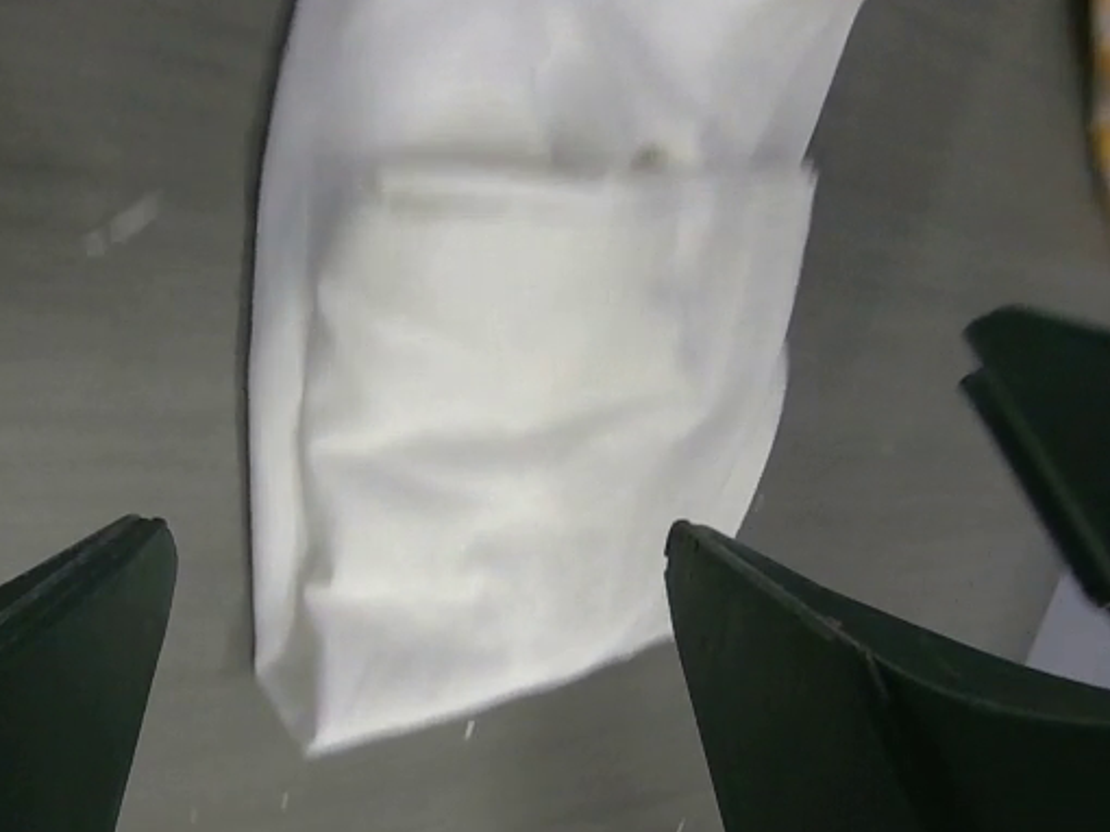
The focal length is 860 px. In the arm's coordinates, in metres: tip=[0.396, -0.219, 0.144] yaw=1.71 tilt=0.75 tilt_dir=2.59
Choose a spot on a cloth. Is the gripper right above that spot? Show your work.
Cloth: at (538, 179)
Where the gripper would land: (205, 376)
Error right in the image ≈ 0.096 m
Error up in the image ≈ 0.054 m
Image right, in the arm's axes = (cos(yaw), sin(yaw)) = (cos(1.71), sin(1.71)) = (-0.139, 0.990)
Image up, in the arm's axes = (-sin(yaw), cos(yaw)) = (-0.990, -0.139)
Move = error right × image right + error up × image up = 0.096 × (-0.139, 0.990) + 0.054 × (-0.990, -0.139) = (-0.067, 0.088) m
Goal = tip + move = (0.396, -0.219) + (-0.067, 0.088) = (0.329, -0.131) m
Distance to move = √((-0.067)² + 0.088²) = 0.111 m
Lined up (within 0.02 m)? 0.111 ≥ 0.02, so no
